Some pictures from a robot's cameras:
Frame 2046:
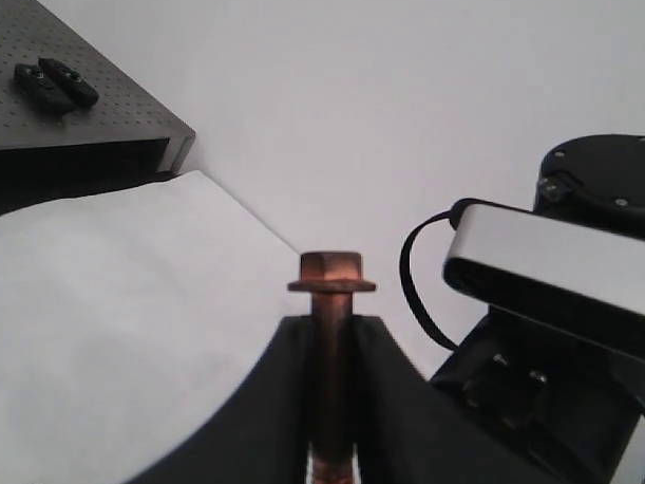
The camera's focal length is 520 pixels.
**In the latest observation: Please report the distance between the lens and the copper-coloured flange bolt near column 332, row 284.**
Approximately 10.9 cm

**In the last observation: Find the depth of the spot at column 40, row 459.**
Approximately 42.4 cm

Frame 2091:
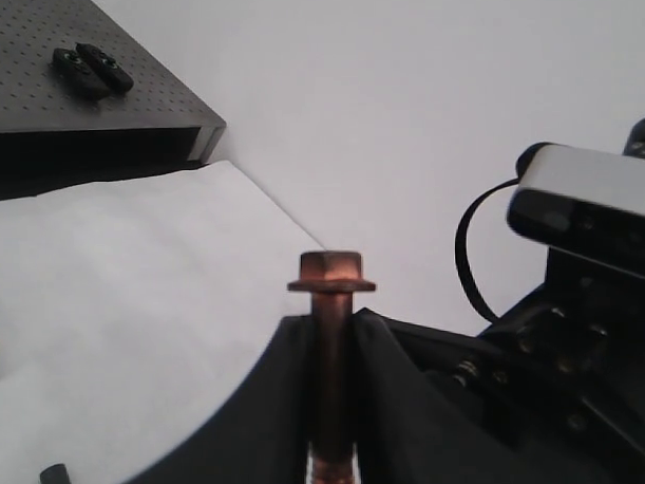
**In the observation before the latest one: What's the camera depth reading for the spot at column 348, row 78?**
Approximately 76.4 cm

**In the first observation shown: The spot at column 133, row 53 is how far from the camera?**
Approximately 92.1 cm

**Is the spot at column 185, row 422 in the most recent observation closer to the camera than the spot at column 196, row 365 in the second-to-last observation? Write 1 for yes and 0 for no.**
1

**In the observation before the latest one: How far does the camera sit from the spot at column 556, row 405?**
Approximately 18.4 cm

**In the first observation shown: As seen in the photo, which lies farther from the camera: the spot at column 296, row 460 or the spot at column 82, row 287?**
The spot at column 82, row 287

